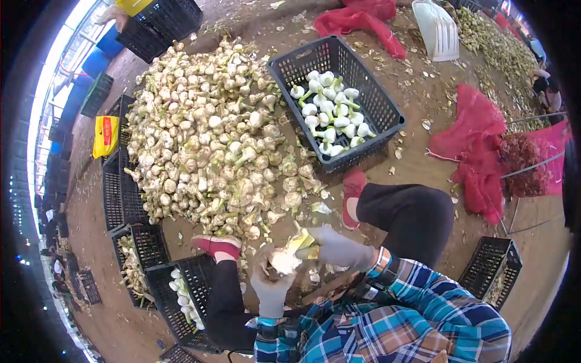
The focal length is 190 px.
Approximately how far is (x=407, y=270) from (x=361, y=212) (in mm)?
283

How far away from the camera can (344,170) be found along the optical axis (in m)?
0.712

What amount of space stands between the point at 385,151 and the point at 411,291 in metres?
0.573

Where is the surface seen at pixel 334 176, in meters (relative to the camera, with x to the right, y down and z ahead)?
(0.156, -0.038, 0.722)

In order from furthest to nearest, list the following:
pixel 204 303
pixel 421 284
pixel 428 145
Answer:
pixel 428 145 > pixel 204 303 > pixel 421 284

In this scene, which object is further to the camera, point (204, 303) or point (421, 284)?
point (204, 303)

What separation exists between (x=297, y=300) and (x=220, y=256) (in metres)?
0.369

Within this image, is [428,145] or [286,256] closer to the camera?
[286,256]

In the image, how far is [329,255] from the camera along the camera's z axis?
314mm

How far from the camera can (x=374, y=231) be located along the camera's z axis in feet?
2.255

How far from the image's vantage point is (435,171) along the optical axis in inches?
26.04

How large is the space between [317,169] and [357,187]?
177mm

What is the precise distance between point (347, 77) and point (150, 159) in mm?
957

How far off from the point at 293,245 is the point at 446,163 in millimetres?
827

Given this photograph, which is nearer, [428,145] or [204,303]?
[204,303]

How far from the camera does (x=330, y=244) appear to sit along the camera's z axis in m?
0.315

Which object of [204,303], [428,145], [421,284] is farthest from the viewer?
[428,145]

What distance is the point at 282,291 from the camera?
12.41 inches

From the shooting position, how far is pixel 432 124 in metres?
0.669

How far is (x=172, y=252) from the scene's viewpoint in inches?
32.72

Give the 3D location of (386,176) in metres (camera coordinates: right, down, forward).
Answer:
(0.370, -0.042, 0.687)

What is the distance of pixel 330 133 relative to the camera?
67.2 centimetres

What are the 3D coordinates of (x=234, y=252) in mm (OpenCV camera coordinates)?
(-249, 275, 710)
